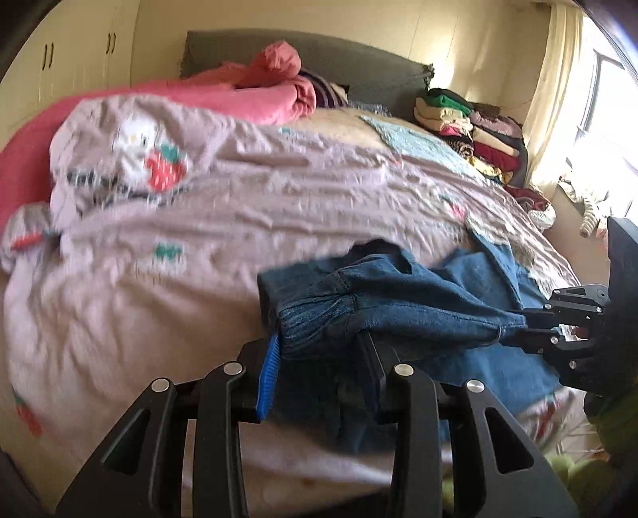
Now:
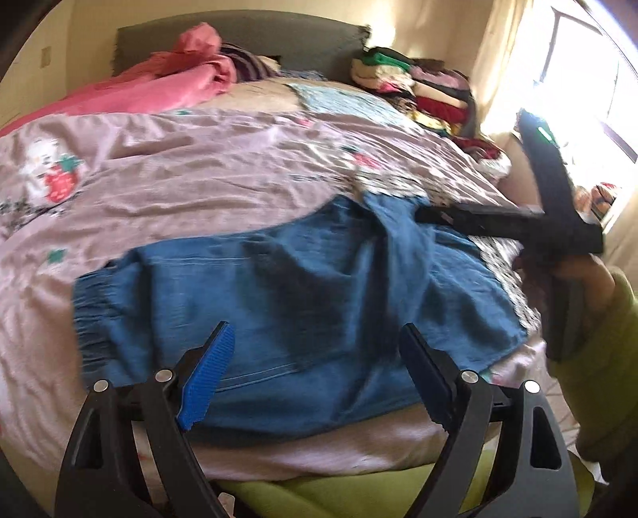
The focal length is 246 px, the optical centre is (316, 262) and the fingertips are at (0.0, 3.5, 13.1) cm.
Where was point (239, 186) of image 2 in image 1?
[375, 221]
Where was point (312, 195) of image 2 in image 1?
[434, 240]
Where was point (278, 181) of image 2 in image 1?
[406, 223]
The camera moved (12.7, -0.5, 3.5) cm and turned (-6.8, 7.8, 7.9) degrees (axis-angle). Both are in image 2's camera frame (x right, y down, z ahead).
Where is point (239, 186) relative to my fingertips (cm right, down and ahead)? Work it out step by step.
In image 1: (375, 221)
Lens distortion: too large to triangulate
Depth ≈ 30.0 cm
Right of the camera ≈ -10.2 cm
Down from the camera ≈ -10.1 cm
From the fingertips = (right, down, depth) − fingertips = (-10.2, -10.1, 30.0) − (0.0, 3.5, 13.1) = (-10.2, -13.6, 16.9) cm
Between the fingers? no
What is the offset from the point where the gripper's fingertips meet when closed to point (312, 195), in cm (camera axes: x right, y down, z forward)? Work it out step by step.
In image 1: (434, 240)
Lens distortion: too large to triangulate
Depth ≈ 31.5 cm
Right of the camera ≈ -0.5 cm
Down from the camera ≈ -8.9 cm
From the fingertips = (right, down, depth) − fingertips = (-0.5, -8.9, 31.5) − (0.0, 3.5, 13.1) = (-0.5, -12.4, 18.4) cm
Between the fingers? no
